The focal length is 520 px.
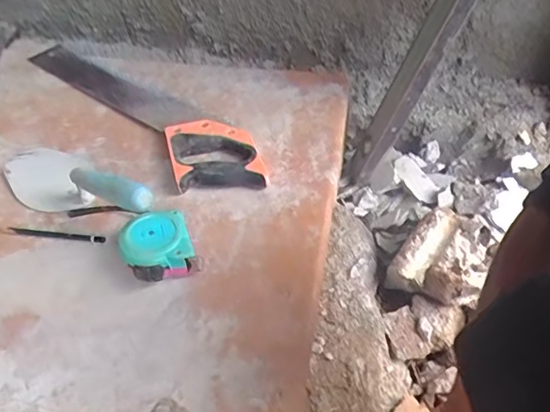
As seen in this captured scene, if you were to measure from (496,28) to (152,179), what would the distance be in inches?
23.05

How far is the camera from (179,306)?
1.748 feet

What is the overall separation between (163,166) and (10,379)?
1.044ft

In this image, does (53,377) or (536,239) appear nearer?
(536,239)

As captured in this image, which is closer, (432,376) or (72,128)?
(432,376)

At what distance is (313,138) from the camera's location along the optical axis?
2.369ft

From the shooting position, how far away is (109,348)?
19.85 inches

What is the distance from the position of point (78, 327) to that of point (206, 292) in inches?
5.18

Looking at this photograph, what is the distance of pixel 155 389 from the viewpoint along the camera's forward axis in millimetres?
472

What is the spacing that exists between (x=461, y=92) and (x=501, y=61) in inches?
2.98

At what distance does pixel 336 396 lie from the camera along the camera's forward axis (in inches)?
23.56

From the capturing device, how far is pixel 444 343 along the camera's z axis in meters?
0.682

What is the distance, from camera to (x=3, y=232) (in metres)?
0.607

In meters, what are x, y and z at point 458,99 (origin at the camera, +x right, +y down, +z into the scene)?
(0.311, -0.180, 0.879)

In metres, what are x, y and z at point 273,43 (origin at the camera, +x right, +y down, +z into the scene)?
(-0.003, -0.298, 0.956)

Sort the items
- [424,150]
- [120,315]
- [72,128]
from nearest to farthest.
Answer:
[120,315], [72,128], [424,150]

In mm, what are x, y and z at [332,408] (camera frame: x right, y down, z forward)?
(66, 230, 591)

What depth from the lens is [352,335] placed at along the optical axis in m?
0.652

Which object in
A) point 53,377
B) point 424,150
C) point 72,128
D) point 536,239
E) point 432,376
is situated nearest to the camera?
point 536,239

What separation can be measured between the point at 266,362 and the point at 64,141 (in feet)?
1.565

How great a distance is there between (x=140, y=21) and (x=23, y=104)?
0.265 m

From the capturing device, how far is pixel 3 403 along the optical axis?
0.465 meters
